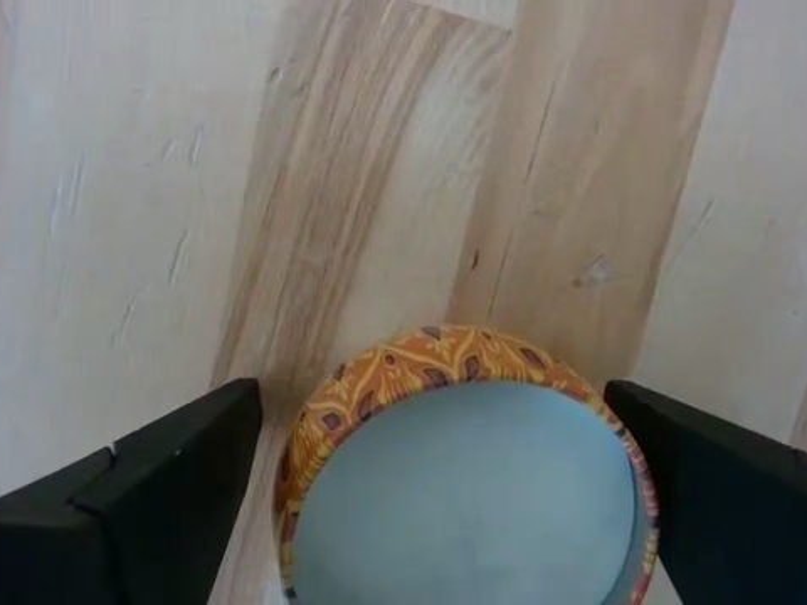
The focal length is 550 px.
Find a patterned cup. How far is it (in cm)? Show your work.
Pixel: (466, 498)
Edge pixels: (281, 465), (644, 465)
Apparent span = 644 - 281 = 363 px
Physical span ≈ 5.9 cm
Distance from the camera = focal length · physical span / apparent span = 550 · 5.9 / 363 = 8.9 cm
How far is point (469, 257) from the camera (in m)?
0.112
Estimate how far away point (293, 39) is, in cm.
10.0
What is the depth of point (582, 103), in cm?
10.9
